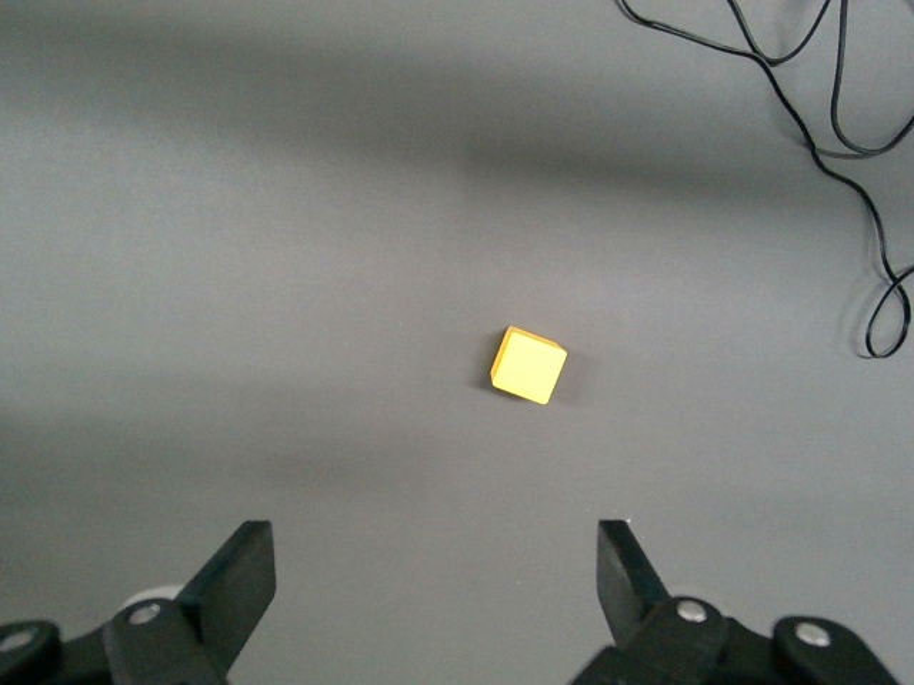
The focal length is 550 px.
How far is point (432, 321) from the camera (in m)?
0.513
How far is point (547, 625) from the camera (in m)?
0.554
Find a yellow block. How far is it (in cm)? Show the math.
Pixel: (529, 360)
Endpoints: (497, 353), (557, 377)
Size in pixels = sqrt((557 - 497)^2 + (377 - 353)^2) = 65 px
Actual size: about 5.4 cm
Distance from the camera = focal length * actual size / size in pixels = 550 * 5.4 / 65 = 45.7 cm
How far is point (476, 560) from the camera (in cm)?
54.5
